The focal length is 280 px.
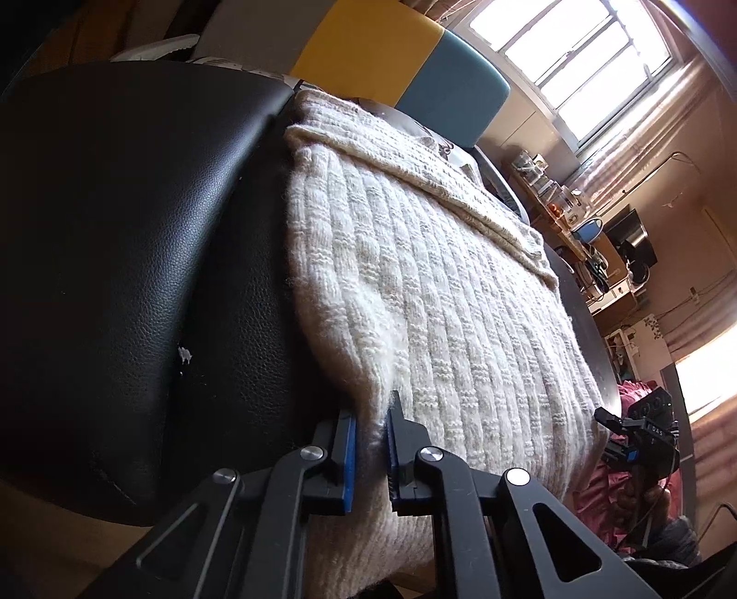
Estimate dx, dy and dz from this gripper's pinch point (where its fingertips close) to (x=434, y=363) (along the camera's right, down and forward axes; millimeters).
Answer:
(38, -11, 27)

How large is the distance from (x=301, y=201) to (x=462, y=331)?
134mm

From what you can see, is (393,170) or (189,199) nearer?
(189,199)

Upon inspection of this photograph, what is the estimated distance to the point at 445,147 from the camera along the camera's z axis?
77.9cm

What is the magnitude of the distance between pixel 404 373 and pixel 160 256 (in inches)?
5.72

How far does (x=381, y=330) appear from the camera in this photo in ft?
0.44

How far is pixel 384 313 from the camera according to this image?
0.15m

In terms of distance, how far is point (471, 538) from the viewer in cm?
4.6

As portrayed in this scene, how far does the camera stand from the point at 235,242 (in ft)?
0.47

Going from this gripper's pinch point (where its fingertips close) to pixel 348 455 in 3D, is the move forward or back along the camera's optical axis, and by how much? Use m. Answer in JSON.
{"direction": "back", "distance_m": 0.050}

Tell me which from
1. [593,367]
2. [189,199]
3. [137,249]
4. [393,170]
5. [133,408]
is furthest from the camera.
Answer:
[593,367]

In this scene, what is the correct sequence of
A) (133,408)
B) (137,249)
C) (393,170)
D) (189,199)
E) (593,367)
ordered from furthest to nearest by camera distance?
1. (593,367)
2. (393,170)
3. (189,199)
4. (137,249)
5. (133,408)

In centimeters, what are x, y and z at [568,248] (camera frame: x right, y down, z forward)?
(114.3, -41.9, 128.4)

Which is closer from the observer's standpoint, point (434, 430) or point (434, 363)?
point (434, 430)

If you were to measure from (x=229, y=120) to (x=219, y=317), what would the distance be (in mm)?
233

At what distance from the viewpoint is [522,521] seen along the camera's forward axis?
0.162 feet

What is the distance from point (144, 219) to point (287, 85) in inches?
15.77

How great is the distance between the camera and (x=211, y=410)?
10.1 cm

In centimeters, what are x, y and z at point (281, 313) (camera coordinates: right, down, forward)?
(-4.2, -0.4, 13.3)

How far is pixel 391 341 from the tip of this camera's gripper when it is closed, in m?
0.03

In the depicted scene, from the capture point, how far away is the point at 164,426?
89 millimetres

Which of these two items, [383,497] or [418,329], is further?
[418,329]

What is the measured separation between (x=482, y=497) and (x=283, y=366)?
9.6cm

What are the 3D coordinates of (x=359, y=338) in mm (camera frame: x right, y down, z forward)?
(-4, 7, 122)

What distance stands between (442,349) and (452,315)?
0.108 feet

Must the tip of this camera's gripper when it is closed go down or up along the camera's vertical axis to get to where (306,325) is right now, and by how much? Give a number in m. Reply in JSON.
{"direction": "up", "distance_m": 0.033}

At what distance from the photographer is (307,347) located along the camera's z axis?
130 mm
